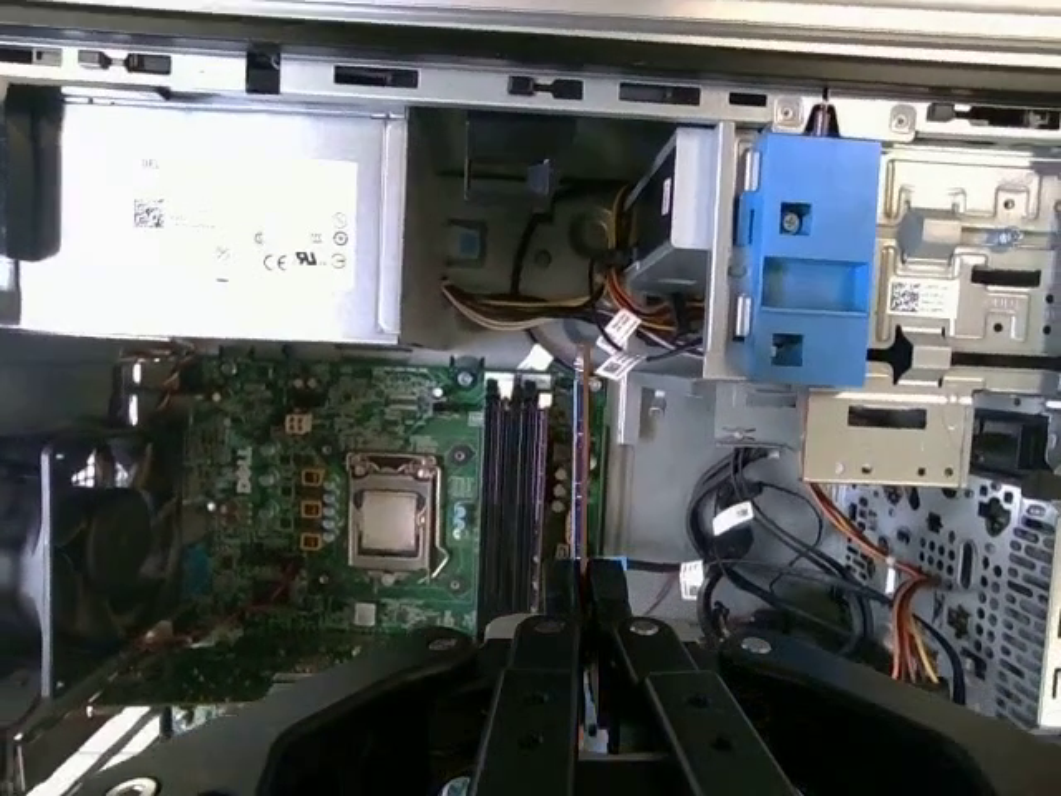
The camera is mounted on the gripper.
- Would the processor socket near (395, 488) go between two walls 1 in apart?
- Nope
- Quick one: is the blue drive bracket near (808, 216) under 4 in wide?
- Yep
- How far would I have to move to get from the blue drive bracket near (808, 216) to the processor socket near (395, 488) in a straight line? A rough figure will do. Use a full sentence.
- The Euclidean distance from the blue drive bracket near (808, 216) to the processor socket near (395, 488) measures 10 in.
- The blue drive bracket near (808, 216) or the processor socket near (395, 488): which one is farther away from the camera? Use a full sentence.
- Depth comparison of the blue drive bracket near (808, 216) and the processor socket near (395, 488): the farther is the processor socket.
